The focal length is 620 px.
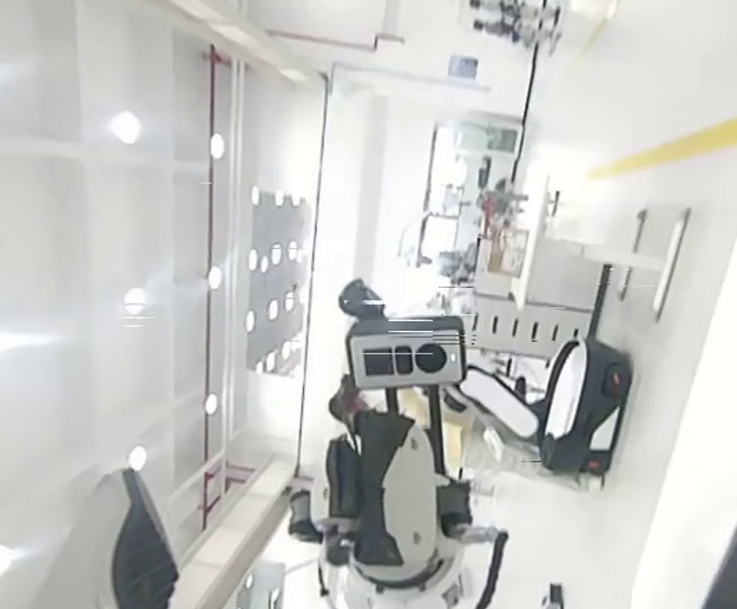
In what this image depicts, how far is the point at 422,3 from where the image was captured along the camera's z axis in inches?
281.35

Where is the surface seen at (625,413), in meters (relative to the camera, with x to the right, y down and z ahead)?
(1.261, 0.541, 2.827)

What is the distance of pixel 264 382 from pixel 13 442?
3135 mm

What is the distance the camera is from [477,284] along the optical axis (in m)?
3.32

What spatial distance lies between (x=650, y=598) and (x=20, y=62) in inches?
231.13

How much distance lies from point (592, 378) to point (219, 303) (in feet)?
18.31

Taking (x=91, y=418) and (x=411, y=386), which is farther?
(x=91, y=418)

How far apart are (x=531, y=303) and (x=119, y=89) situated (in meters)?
4.52

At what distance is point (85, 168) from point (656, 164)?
4.65 meters

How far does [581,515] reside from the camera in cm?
320.4

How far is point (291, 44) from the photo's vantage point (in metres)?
7.90

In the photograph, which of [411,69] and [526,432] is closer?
[526,432]

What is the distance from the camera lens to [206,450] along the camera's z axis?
740.9 cm

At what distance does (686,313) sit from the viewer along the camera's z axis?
2.34 m

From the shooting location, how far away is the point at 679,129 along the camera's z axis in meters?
2.86

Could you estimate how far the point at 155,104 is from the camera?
21.889 ft

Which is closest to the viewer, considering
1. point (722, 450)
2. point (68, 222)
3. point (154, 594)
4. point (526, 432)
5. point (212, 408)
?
point (154, 594)

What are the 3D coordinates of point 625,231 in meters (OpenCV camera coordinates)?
(1.439, -0.370, 3.392)

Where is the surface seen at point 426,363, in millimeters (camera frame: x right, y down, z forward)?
(34, 36, 338)

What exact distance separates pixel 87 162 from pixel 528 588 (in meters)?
5.00

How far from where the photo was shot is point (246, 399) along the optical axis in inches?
306.86

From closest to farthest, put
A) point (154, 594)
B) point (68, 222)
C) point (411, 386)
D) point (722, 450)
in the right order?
point (154, 594), point (411, 386), point (722, 450), point (68, 222)
